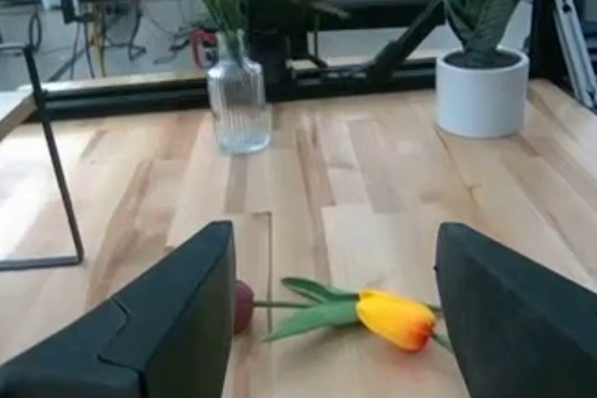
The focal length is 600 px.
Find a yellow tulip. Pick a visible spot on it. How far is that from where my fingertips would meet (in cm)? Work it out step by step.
Where the fingertips would meet: at (338, 248), depth: about 11.0 cm
Yellow tulip: at (398, 319), depth: about 38.2 cm
Forward = object depth - fingertip depth = 38.2 - 11.0 = 27.2 cm
Right of the fingertips: about 6.4 cm
Down from the fingertips: about 9.3 cm
Straight-line distance = sqrt(forward^2 + right^2 + down^2) = sqrt(27.2^2 + 6.4^2 + 9.3^2) = 29.4 cm
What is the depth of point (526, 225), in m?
0.504
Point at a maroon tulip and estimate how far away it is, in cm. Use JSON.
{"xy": [247, 304], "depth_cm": 40.8}
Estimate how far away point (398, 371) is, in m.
0.374
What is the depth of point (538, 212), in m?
0.519
